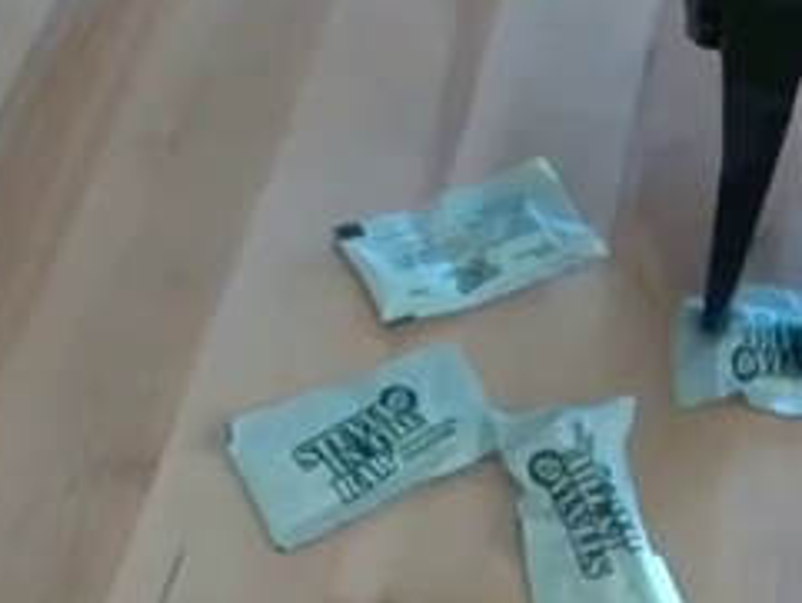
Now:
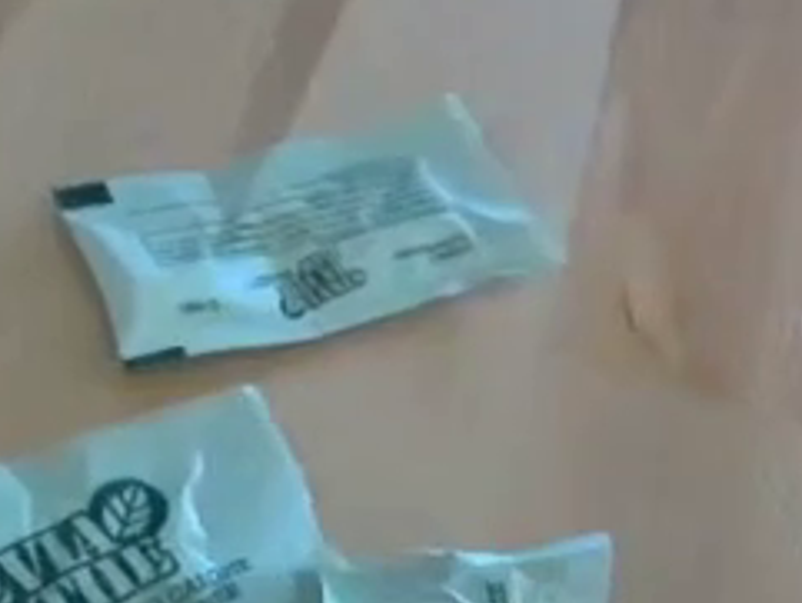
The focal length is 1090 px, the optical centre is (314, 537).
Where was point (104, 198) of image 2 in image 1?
[360, 232]
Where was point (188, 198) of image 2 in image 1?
[402, 229]
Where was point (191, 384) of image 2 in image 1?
[418, 332]
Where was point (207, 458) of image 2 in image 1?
[432, 375]
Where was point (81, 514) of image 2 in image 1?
[377, 403]
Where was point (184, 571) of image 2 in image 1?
[428, 423]
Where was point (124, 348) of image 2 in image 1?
[383, 316]
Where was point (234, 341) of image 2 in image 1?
[438, 309]
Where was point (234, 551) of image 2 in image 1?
[449, 414]
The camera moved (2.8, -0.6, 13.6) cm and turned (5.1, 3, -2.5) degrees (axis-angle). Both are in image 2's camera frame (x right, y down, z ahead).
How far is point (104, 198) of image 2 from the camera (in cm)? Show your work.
Same point in image 1: (360, 232)
Lens distortion: small
Without the rotation = (360, 232) rotated by (-5.1, -3, 2.5) degrees = (313, 336)
Shift in x = 313 - 104 = 209 px
Pixels from centre = 313 - 314 = -1 px
Depth = (focal length * move right - pixels from centre * move ahead) / shift = (1090 * 2.8 - (-1) * 13.6) / 209 = (3052 - (-13.6)) / 209 = 3065.6 / 209 = 14.7 cm
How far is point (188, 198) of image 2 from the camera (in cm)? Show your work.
Same point in image 1: (402, 229)
Lens distortion: small
Without the rotation = (402, 229) rotated by (-5.1, -3, 2.5) degrees = (354, 335)
Shift in x = 354 - 188 = 166 px
Pixels from centre = 354 - 314 = 40 px
Depth = (focal length * move right - pixels from centre * move ahead) / shift = (1090 * 2.8 - 40 * 13.6) / 166 = (3052 - 544) / 166 = 2508 / 166 = 15.1 cm
